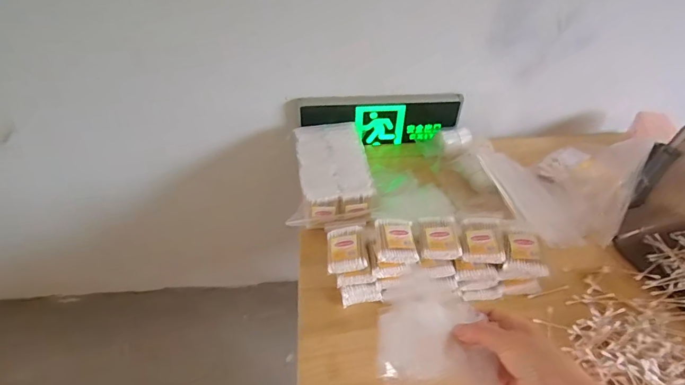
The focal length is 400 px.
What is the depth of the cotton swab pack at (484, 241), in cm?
58.3
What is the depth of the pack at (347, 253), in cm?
59.8
